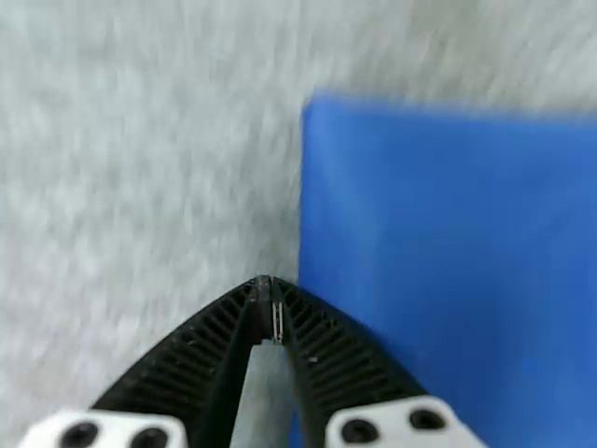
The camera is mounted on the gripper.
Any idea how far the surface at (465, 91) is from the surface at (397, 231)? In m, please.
about 0.051 metres

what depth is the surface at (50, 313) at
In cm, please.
about 12.6 centimetres

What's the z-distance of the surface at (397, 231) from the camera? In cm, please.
about 12.4 centimetres

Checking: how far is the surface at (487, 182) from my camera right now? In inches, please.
about 5.0 inches

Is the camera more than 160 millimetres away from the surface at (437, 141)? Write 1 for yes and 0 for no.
0

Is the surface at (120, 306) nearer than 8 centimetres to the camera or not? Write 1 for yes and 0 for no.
0

